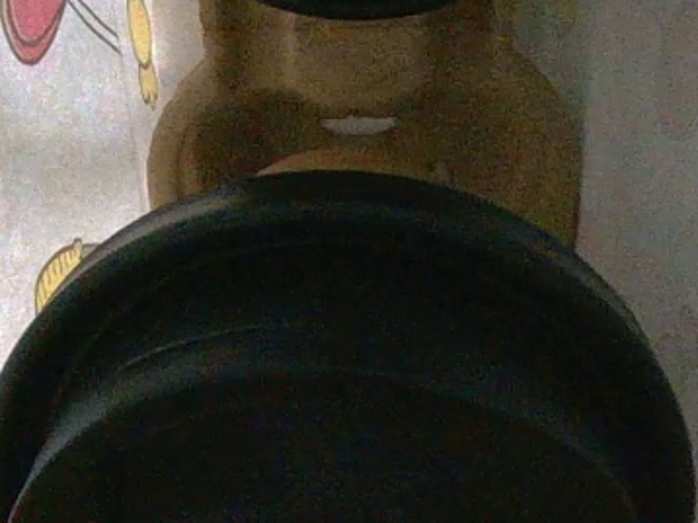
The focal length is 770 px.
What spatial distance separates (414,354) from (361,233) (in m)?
0.015

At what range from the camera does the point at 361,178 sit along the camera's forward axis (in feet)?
0.272

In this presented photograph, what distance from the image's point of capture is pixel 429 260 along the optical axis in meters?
0.080

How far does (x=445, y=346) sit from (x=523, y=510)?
0.68 inches

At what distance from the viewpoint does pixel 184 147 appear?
0.174m

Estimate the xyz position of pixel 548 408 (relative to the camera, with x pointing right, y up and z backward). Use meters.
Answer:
(0.019, -0.014, -0.072)

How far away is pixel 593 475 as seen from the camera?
7.0 cm

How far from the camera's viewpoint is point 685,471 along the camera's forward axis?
89mm

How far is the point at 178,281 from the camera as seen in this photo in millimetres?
80

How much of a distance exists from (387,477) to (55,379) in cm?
4.0

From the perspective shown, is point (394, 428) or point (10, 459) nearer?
point (394, 428)

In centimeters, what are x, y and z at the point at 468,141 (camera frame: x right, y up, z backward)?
(2.7, 2.7, -17.7)

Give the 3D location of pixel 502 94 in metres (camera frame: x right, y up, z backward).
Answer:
(0.033, 0.036, -0.170)

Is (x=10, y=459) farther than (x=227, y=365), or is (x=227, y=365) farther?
(x=10, y=459)

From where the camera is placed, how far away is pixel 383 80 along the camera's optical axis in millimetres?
167

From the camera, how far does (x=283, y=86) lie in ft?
0.548

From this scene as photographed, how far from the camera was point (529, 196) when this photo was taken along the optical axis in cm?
18.0

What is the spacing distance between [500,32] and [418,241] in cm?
10.2
